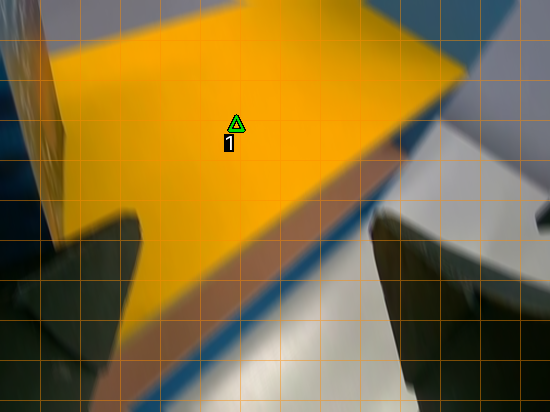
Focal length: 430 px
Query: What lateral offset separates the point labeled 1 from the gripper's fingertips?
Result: Close to 18 mm to the left.
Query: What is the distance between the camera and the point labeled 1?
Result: 304 mm, roughly.
